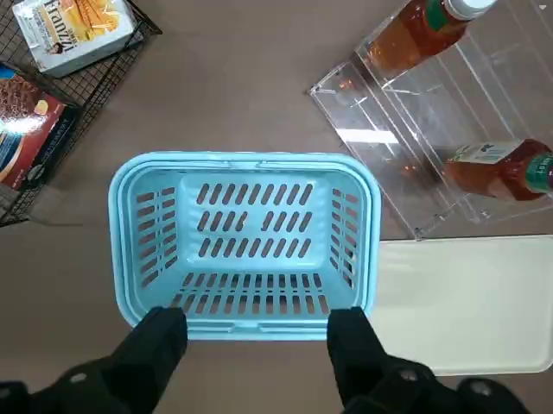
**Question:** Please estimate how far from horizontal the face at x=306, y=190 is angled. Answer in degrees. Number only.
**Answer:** 2

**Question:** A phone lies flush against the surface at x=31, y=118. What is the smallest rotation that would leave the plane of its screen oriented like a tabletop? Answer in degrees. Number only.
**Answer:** 2

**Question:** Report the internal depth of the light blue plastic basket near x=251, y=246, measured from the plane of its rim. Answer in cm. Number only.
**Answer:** 18

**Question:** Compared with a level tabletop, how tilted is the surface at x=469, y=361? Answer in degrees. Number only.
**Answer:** 1

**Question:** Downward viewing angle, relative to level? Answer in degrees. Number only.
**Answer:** 81

